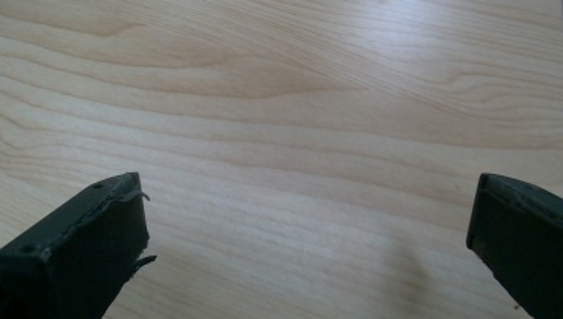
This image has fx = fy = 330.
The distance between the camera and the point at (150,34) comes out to fifteen centimetres.
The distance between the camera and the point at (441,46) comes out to sixteen centimetres.
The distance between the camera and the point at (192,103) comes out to thirteen centimetres.
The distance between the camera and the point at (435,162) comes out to thirteen centimetres.
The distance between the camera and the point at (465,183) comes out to thirteen centimetres.
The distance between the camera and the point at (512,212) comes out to seven centimetres.
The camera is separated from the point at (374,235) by eleven centimetres.
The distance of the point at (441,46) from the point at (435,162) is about seven centimetres.
